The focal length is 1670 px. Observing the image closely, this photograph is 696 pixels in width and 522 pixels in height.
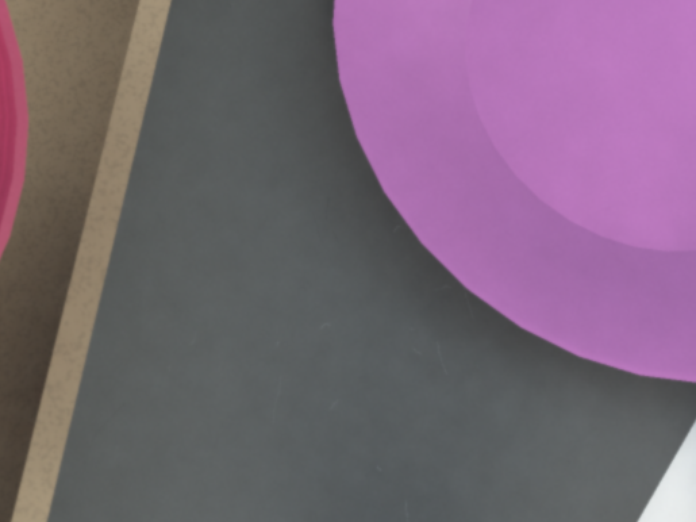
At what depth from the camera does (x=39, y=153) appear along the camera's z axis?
0.560 metres

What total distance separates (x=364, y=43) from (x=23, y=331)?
0.155 metres

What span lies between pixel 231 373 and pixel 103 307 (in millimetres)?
48

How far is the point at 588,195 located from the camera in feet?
1.965

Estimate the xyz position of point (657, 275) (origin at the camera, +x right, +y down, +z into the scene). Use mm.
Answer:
(108, 5, 591)

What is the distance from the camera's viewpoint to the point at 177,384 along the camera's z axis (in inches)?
21.60

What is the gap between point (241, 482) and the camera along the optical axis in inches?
21.38

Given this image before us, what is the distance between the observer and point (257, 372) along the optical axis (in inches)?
21.88

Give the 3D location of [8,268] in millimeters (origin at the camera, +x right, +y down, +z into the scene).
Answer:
(-112, 2, 545)

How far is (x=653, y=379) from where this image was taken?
58.6cm

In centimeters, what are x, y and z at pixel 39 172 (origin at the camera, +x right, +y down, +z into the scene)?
(-10.4, -3.0, 55.8)

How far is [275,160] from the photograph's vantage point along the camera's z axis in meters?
0.582

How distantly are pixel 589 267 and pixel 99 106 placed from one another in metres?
0.179

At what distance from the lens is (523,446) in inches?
22.36

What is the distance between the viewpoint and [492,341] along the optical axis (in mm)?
578
